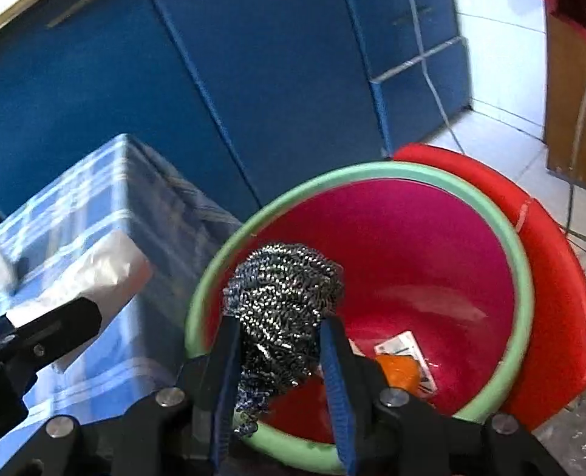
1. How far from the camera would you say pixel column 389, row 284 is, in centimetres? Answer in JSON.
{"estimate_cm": 40}
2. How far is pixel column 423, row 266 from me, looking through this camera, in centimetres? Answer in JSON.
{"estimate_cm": 36}
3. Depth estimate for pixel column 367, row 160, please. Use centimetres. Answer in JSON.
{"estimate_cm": 97}
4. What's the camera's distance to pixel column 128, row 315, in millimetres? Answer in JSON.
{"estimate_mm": 209}
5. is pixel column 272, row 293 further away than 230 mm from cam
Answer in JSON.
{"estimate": false}
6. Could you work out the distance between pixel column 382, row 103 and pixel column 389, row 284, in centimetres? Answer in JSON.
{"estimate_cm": 63}
